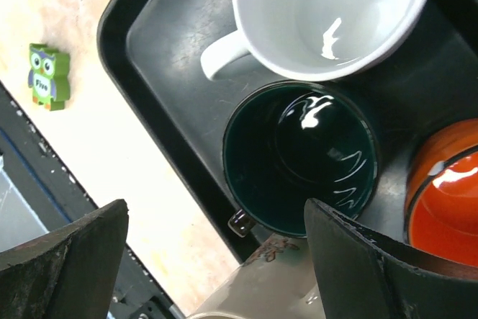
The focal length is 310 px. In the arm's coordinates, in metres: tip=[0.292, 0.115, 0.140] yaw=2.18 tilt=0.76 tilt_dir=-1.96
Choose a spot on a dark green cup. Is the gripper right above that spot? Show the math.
Dark green cup: pixel (301, 155)
Spot straight below the gripper: (283, 159)
Gap right in the image ≈ 0.012 m
Gap up in the image ≈ 0.004 m
Image right, in the arm's axes = (cos(yaw), sin(yaw)) = (cos(2.18), sin(2.18)) = (-0.572, 0.820)
Image up, in the arm's axes = (-sin(yaw), cos(yaw)) = (-0.820, -0.572)
Move = gap right × image right + gap up × image up = 0.012 × (-0.572, 0.820) + 0.004 × (-0.820, -0.572) = (-0.010, 0.008) m
Target = tip + move = (0.292, 0.115) + (-0.010, 0.008) = (0.282, 0.123) m
Length of the move = √((-0.010)² + 0.008²) = 0.013 m
Lined up (within 0.02 m)? 0.013 < 0.02, so yes
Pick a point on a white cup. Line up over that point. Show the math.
White cup: pixel (318, 34)
Spot straight below the gripper: (283, 159)
Gap right in the image ≈ 0.017 m
Gap up in the image ≈ 0.093 m
Image right, in the arm's axes = (cos(yaw), sin(yaw)) = (cos(2.18), sin(2.18)) = (-0.572, 0.820)
Image up, in the arm's axes = (-sin(yaw), cos(yaw)) = (-0.820, -0.572)
Move = gap right × image right + gap up × image up = 0.017 × (-0.572, 0.820) + 0.093 × (-0.820, -0.572) = (-0.086, -0.039) m
Target = tip + move = (0.292, 0.115) + (-0.086, -0.039) = (0.206, 0.076) m
Length of the move = √((-0.086)² + (-0.039)²) = 0.094 m
Lined up before the move (within 0.02 m)? 0.094 ≥ 0.02, so no
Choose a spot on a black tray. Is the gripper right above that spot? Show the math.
Black tray: pixel (453, 77)
Spot straight below the gripper: (283, 159)
Gap right in the image ≈ 0.103 m
Gap up in the image ≈ 0.062 m
Image right, in the arm's axes = (cos(yaw), sin(yaw)) = (cos(2.18), sin(2.18)) = (-0.572, 0.820)
Image up, in the arm's axes = (-sin(yaw), cos(yaw)) = (-0.820, -0.572)
Move = gap right × image right + gap up × image up = 0.103 × (-0.572, 0.820) + 0.062 × (-0.820, -0.572) = (-0.110, 0.049) m
Target = tip + move = (0.292, 0.115) + (-0.110, 0.049) = (0.182, 0.164) m
Length of the move = √((-0.110)² + 0.049²) = 0.120 m
Lined up (within 0.02 m)? 0.120 ≥ 0.02, so no
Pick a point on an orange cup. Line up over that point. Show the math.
Orange cup: pixel (466, 205)
Spot straight below the gripper: (283, 159)
Gap right in the image ≈ 0.123 m
Gap up in the image ≈ -0.018 m
Image right, in the arm's axes = (cos(yaw), sin(yaw)) = (cos(2.18), sin(2.18)) = (-0.572, 0.820)
Image up, in the arm's axes = (-sin(yaw), cos(yaw)) = (-0.820, -0.572)
Move = gap right × image right + gap up × image up = 0.123 × (-0.572, 0.820) + (-0.018) × (-0.820, -0.572) = (-0.056, 0.111) m
Target = tip + move = (0.292, 0.115) + (-0.056, 0.111) = (0.236, 0.226) m
Length of the move = √((-0.056)² + 0.111²) = 0.124 m
Lined up before the move (within 0.02 m)? 0.124 ≥ 0.02, so no
